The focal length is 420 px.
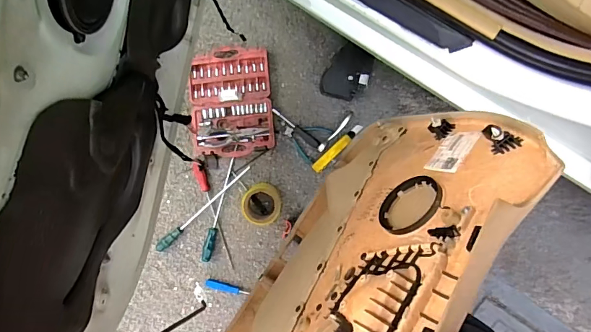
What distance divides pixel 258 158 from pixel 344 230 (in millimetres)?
530

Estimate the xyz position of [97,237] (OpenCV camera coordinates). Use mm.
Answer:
(-331, 119, 696)

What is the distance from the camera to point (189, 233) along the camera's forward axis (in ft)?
4.16

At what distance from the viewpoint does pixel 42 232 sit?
21.14 inches

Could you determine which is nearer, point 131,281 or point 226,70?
point 131,281

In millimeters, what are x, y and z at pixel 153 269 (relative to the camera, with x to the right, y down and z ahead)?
(-438, 320, 1284)

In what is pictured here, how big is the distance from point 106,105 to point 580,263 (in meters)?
1.21

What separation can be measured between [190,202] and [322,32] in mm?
642

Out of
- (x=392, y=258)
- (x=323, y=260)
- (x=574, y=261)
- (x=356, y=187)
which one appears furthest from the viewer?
(x=574, y=261)

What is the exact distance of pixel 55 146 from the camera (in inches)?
20.54

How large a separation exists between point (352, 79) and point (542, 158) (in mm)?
652

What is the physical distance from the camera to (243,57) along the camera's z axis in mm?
1210

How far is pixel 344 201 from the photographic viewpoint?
832 mm

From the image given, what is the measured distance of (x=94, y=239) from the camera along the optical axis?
68.2 cm

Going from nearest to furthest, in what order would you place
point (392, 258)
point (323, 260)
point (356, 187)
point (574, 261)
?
point (392, 258), point (323, 260), point (356, 187), point (574, 261)

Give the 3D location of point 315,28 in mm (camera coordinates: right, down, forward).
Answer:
(57, -396, 1197)

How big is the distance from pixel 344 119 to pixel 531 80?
520 mm

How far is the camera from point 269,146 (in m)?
1.21

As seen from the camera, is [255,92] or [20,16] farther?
[255,92]

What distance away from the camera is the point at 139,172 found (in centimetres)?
77.6

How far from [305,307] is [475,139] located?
0.39m

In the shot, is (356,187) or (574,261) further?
(574,261)

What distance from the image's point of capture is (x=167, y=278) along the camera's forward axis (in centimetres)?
128.4
